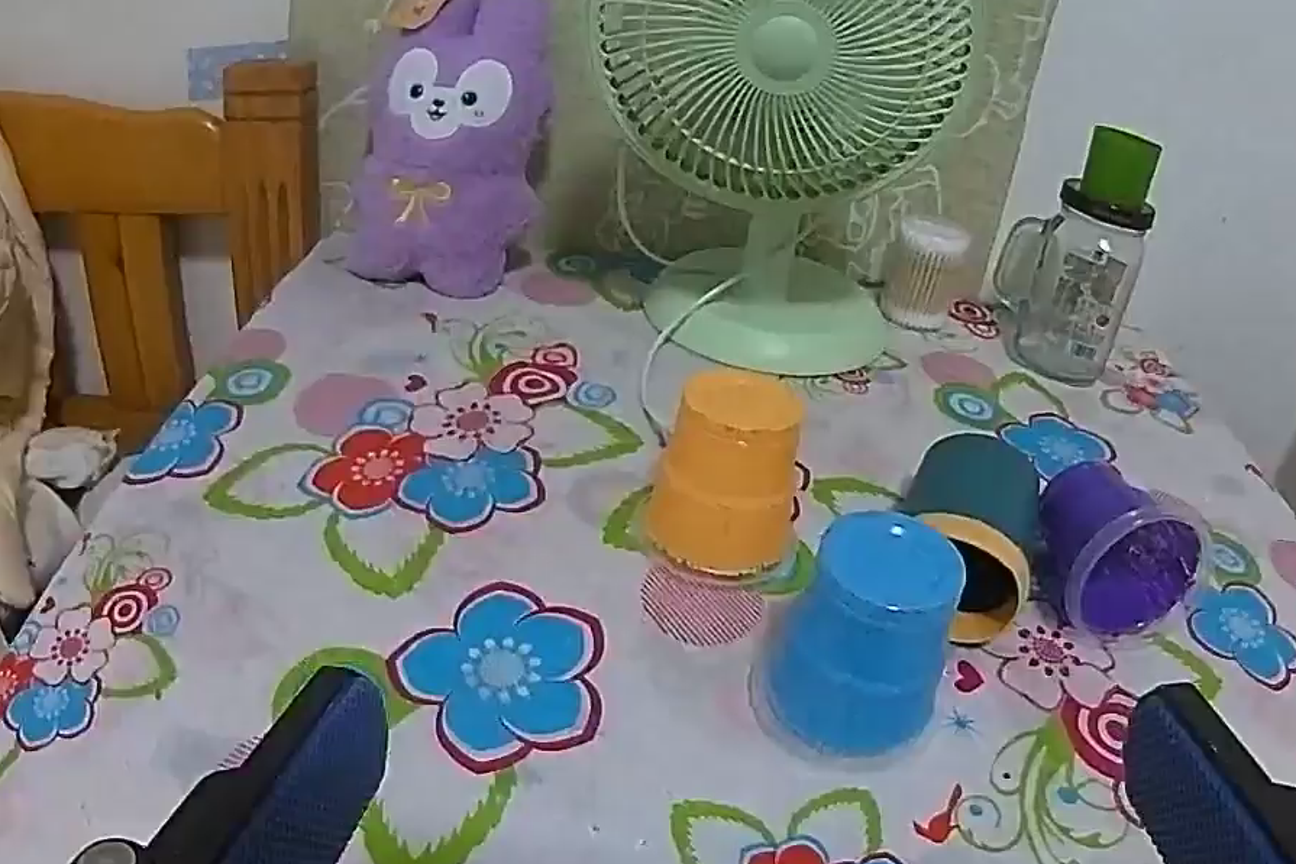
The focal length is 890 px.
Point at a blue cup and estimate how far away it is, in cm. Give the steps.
Location: (863, 634)
Endpoints: (784, 614), (944, 654)
Span in pixels = sqrt((944 - 784)^2 + (654 - 614)^2) = 165 px
Physical span: about 6.0 cm
Depth = focal length * physical span / span in pixels = 890 * 6.0 / 165 = 32.4 cm
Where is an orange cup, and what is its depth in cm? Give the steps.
Location: (729, 475)
Endpoints: (708, 574), (751, 372)
Span in pixels = sqrt((751 - 708)^2 + (574 - 372)^2) = 207 px
Physical span: about 9.1 cm
Depth = focal length * physical span / span in pixels = 890 * 9.1 / 207 = 39.1 cm
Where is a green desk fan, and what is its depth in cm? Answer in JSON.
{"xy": [784, 91], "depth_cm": 44.4}
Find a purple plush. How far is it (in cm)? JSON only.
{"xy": [451, 142], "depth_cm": 55.4}
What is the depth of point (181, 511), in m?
0.364
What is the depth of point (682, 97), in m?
0.455
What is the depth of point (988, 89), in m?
0.662
